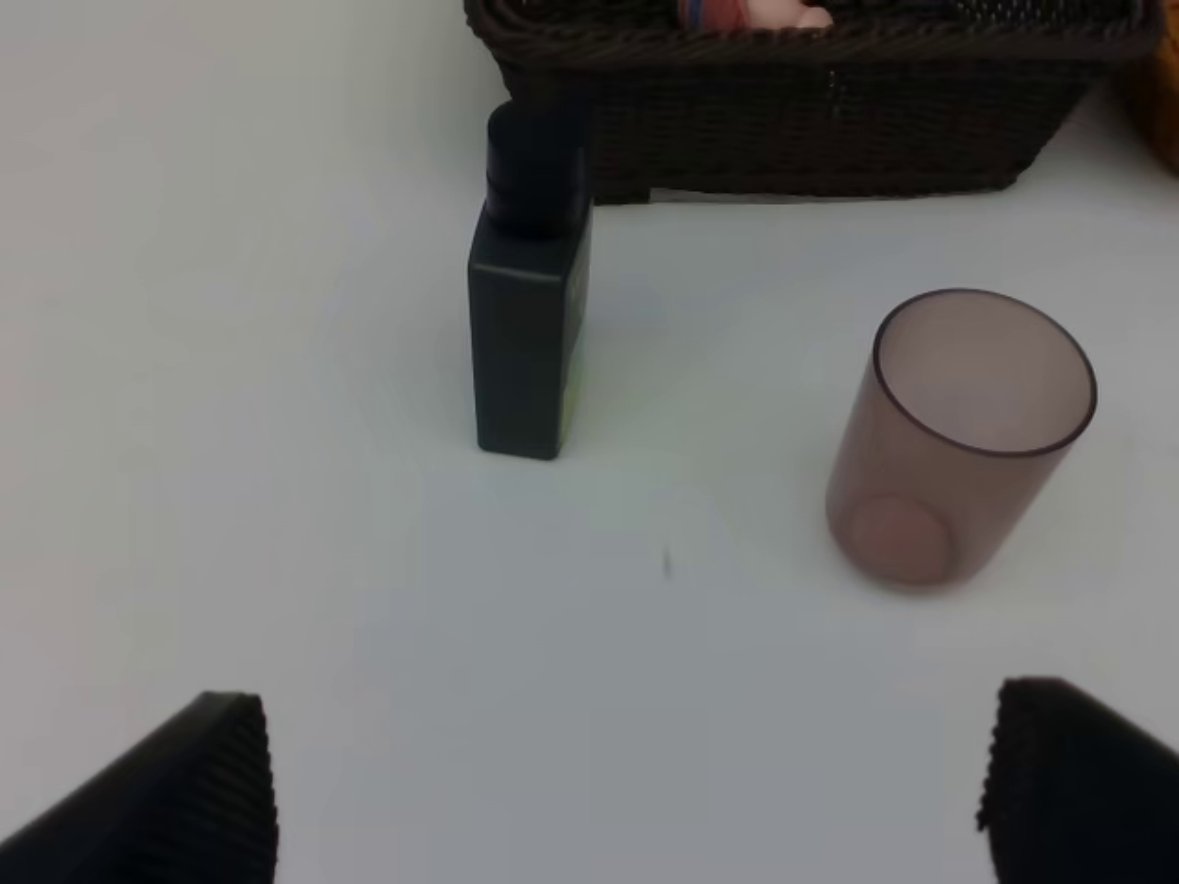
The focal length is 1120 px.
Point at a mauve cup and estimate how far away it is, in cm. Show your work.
Pixel: (977, 400)
Endpoints: (850, 558), (1032, 310)
Span in pixels = √((1032 - 850)² + (558 - 310)²) = 308 px
Actual span ≈ 10.7 cm
Distance = focal length × actual span / span in pixels = 1120 × 10.7 / 308 = 38.9 cm
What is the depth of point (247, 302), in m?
0.501
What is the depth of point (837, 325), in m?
0.502
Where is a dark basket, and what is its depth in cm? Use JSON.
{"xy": [923, 96], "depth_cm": 49.2}
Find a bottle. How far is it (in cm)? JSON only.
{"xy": [529, 249], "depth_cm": 36.9}
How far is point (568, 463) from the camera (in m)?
0.449
